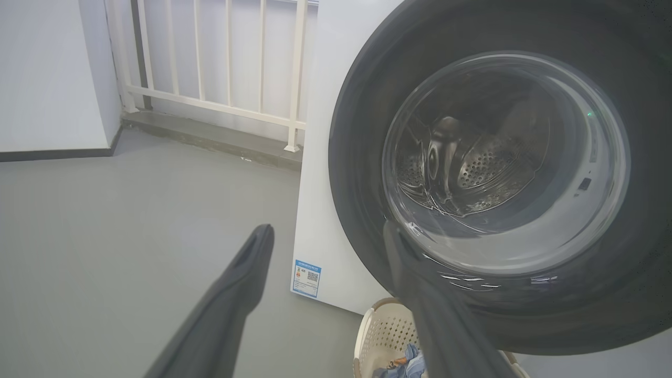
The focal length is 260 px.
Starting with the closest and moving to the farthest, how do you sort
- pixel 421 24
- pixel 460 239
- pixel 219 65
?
pixel 421 24 → pixel 460 239 → pixel 219 65

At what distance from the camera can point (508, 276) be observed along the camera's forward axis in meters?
0.479

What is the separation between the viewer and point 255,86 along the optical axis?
1.441m

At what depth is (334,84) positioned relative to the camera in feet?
1.429

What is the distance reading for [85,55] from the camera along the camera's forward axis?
106.7cm

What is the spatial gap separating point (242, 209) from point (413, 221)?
752 millimetres

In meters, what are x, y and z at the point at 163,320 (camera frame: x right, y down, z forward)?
(-0.404, 0.278, 0.594)

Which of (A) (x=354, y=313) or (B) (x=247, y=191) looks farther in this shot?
(B) (x=247, y=191)

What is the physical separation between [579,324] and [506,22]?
491mm

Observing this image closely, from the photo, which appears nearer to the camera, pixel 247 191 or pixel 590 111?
pixel 590 111

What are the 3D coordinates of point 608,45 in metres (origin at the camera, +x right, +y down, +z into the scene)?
(0.342, -0.197, 0.299)

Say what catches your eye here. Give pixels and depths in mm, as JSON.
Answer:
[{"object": "white railing", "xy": [229, 79], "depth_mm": 1439}]

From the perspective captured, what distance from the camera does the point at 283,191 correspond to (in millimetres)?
1232

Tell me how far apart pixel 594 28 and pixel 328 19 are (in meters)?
0.354

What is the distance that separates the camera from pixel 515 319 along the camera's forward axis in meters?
0.464

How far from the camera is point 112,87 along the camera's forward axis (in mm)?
1458

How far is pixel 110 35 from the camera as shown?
145.7 centimetres

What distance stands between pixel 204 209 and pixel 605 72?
1133 mm
